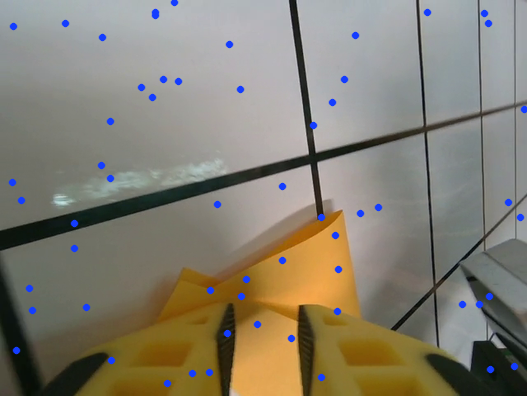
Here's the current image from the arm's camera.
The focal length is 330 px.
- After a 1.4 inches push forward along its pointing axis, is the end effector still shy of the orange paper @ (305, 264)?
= nope
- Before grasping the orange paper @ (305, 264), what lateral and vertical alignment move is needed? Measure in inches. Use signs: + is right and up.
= +0.5, +0.0
